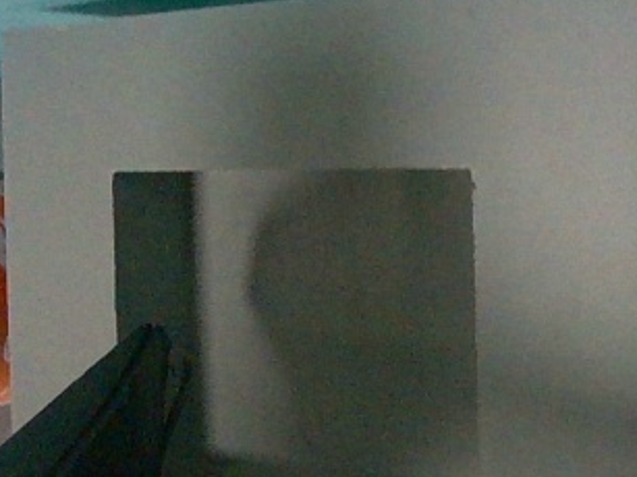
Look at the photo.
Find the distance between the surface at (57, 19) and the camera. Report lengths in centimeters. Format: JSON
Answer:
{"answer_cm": 12.7}
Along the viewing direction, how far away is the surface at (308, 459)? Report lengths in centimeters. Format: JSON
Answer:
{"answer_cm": 11.7}
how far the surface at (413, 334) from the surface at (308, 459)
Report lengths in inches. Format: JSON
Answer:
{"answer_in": 0.9}
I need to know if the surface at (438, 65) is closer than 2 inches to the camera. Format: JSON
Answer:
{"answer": false}
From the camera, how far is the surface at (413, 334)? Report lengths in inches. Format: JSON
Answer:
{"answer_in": 4.3}
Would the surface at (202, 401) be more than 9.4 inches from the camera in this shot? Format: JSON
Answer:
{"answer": false}
